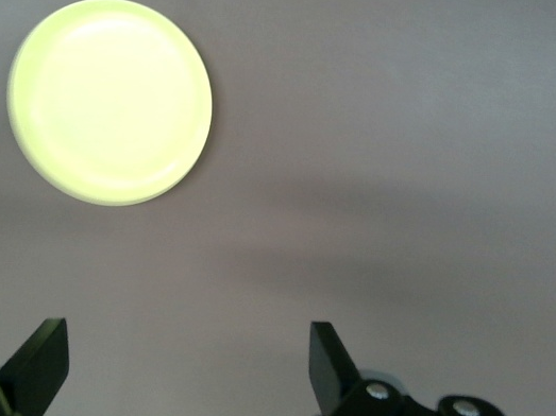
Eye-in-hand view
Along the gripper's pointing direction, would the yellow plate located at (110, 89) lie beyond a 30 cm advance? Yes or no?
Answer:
No.
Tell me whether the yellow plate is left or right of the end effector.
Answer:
left
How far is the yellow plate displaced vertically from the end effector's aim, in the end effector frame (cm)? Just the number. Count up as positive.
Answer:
12.0
